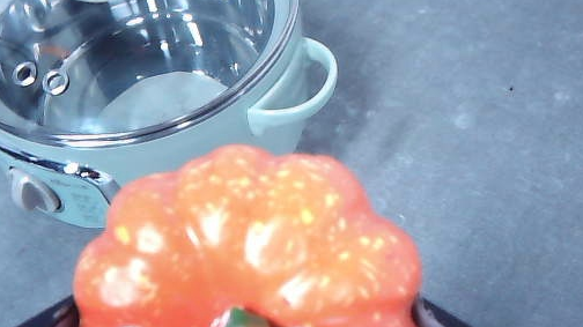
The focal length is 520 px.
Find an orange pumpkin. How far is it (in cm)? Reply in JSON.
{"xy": [249, 313], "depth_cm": 9.8}
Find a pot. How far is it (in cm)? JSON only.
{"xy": [157, 127], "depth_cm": 30.1}
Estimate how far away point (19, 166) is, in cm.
32.8
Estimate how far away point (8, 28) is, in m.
0.411
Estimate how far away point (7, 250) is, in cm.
43.0
